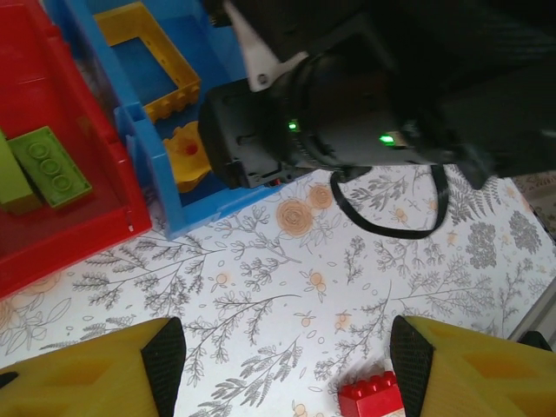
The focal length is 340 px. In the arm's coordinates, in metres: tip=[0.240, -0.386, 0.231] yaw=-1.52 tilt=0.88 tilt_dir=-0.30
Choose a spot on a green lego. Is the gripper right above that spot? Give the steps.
Green lego: pixel (50, 165)
Going straight down, the gripper lands at: (188, 335)
Offset right in the image ≈ -0.121 m
Offset up in the image ≈ 0.127 m
Image right, in the arm's axes = (cos(yaw), sin(yaw)) = (cos(-1.52), sin(-1.52)) = (0.051, -0.999)
Image up, in the arm's axes = (-sin(yaw), cos(yaw)) = (0.999, 0.051)
Move = offset right × image right + offset up × image up = -0.121 × (0.051, -0.999) + 0.127 × (0.999, 0.051) = (0.121, 0.127) m
Target = tip + move = (0.240, -0.386) + (0.121, 0.127) = (0.361, -0.259) m
Distance to move = √(0.121² + 0.127²) = 0.175 m
Lined up (within 0.02 m)? 0.175 ≥ 0.02, so no
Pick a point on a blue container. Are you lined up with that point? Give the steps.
Blue container: pixel (130, 113)
Going straight down, the gripper lands at: (188, 335)
Offset right in the image ≈ -0.060 m
Offset up in the image ≈ 0.125 m
Image right, in the arm's axes = (cos(yaw), sin(yaw)) = (cos(-1.52), sin(-1.52)) = (0.051, -0.999)
Image up, in the arm's axes = (-sin(yaw), cos(yaw)) = (0.999, 0.051)
Move = offset right × image right + offset up × image up = -0.060 × (0.051, -0.999) + 0.125 × (0.999, 0.051) = (0.122, 0.066) m
Target = tip + move = (0.240, -0.386) + (0.122, 0.066) = (0.362, -0.320) m
Distance to move = √(0.122² + 0.066²) = 0.139 m
Lined up (within 0.02 m)? 0.139 ≥ 0.02, so no
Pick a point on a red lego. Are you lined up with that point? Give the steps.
Red lego: pixel (373, 395)
Going straight down, the gripper lands at: (188, 335)
Offset right in the image ≈ 0.156 m
Offset up in the image ≈ -0.050 m
Image right, in the arm's axes = (cos(yaw), sin(yaw)) = (cos(-1.52), sin(-1.52)) = (0.051, -0.999)
Image up, in the arm's axes = (-sin(yaw), cos(yaw)) = (0.999, 0.051)
Move = offset right × image right + offset up × image up = 0.156 × (0.051, -0.999) + (-0.050) × (0.999, 0.051) = (-0.042, -0.158) m
Target = tip + move = (0.240, -0.386) + (-0.042, -0.158) = (0.198, -0.544) m
Distance to move = √((-0.042)² + (-0.158)²) = 0.163 m
Lined up (within 0.02 m)? 0.163 ≥ 0.02, so no
